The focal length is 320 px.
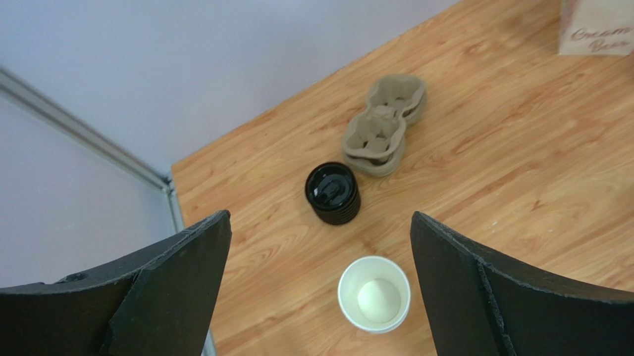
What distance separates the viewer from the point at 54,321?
0.051 m

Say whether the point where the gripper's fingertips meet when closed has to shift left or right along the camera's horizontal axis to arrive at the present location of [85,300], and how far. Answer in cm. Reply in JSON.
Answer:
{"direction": "left", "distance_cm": 4.2}

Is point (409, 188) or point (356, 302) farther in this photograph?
point (409, 188)

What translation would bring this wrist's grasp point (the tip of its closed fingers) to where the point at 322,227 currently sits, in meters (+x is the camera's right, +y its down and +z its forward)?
(0.002, 0.070, 0.461)

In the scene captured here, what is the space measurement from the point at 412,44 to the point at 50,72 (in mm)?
722

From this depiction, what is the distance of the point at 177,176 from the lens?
2.527 ft

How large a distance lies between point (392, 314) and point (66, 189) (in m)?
0.553

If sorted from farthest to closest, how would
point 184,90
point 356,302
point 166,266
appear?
point 184,90 > point 356,302 > point 166,266

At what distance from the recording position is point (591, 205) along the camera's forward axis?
0.505m

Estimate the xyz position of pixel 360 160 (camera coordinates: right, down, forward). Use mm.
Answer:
(71, -37, 582)

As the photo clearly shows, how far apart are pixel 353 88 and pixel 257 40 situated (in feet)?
0.785

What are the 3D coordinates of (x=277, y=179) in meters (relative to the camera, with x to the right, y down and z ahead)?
(-0.095, -0.004, 0.689)

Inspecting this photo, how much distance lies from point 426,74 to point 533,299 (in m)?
0.723

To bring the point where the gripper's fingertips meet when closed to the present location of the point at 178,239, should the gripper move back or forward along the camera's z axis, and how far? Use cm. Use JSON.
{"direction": "back", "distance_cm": 4.4}

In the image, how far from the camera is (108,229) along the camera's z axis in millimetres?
565

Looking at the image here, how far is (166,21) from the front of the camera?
1.796 ft

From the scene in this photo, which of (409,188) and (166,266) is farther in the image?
(409,188)

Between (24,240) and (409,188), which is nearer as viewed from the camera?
(24,240)

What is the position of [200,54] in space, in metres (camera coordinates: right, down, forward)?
(-0.232, -0.243, 0.614)

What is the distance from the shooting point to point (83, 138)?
61.3 centimetres

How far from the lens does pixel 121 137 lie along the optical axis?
67.5 centimetres

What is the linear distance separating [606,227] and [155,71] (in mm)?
807

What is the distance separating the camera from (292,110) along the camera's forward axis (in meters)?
0.767

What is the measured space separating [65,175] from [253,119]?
15.47 inches

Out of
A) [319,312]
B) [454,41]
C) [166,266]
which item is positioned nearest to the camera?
[166,266]

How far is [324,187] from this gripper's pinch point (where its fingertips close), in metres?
0.414

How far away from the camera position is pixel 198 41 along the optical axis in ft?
1.951
